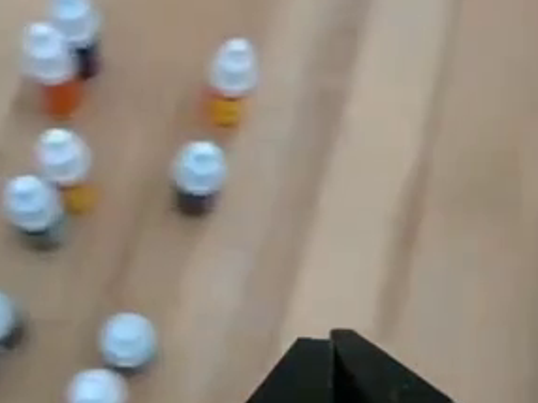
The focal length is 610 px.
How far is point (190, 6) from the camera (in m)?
0.292
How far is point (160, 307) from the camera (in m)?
0.249
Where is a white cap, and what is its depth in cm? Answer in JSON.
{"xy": [98, 392], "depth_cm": 19.6}
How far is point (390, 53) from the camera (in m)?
0.307
